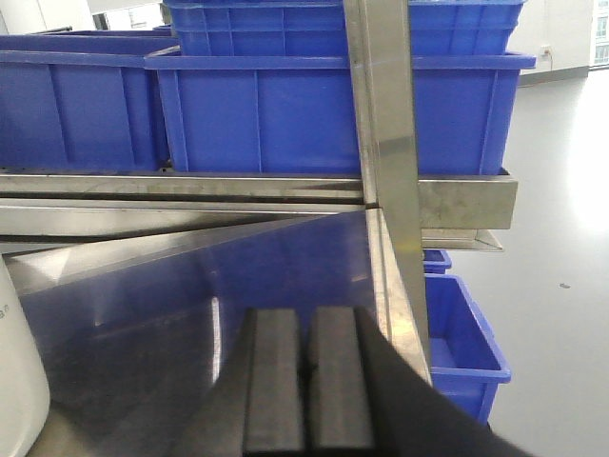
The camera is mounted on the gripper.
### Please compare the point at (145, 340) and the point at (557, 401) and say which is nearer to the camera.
point at (145, 340)

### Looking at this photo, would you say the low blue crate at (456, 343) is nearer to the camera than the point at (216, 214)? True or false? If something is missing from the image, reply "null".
false

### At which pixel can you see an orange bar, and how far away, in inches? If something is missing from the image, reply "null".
null

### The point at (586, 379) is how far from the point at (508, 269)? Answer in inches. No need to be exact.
23

